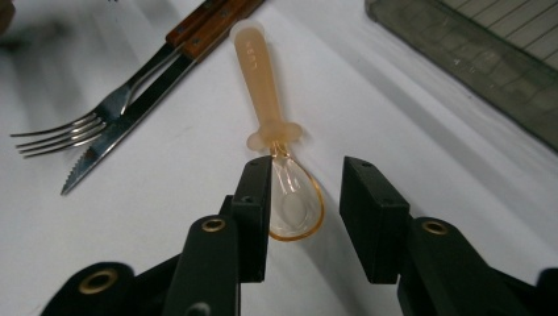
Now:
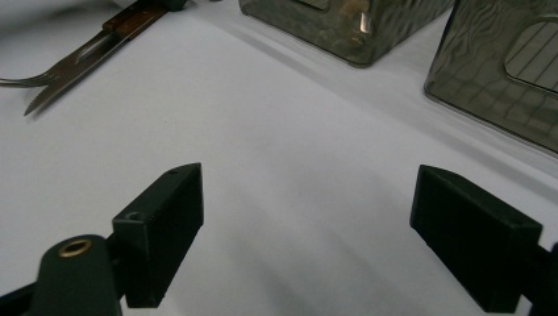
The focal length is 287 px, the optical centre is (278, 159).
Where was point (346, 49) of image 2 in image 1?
out of view
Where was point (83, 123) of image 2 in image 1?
[145, 226]
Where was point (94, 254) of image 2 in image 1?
on the gripper
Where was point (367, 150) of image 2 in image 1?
out of view
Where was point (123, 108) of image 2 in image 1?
[194, 208]
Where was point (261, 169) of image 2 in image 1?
out of view
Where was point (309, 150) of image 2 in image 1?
out of view
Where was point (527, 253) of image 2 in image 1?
on the gripper
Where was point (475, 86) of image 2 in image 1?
out of view
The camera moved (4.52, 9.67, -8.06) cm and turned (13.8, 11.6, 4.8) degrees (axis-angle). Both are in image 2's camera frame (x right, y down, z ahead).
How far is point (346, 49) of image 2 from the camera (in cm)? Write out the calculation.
In image 1: out of view, so can't triangulate
Depth by eye ≈ 20.5 cm
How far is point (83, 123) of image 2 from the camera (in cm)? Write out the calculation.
In image 1: (145, 226)
Lens distortion: small
Without the rotation = (145, 226) rotated by (-13.8, -11.6, -4.8) degrees = (57, 337)
Parallax in y = 337 - 123 = 214 px
Pixels from centre = 337 - 159 = 178 px
Depth = (focal length * move down - pixels from centre * move ahead) / parallax = (287 * 9.67 - 178 * (-8.06)) / 214 = (2775.29 - (-1434.68)) / 214 = 4209.97 / 214 = 19.7 cm
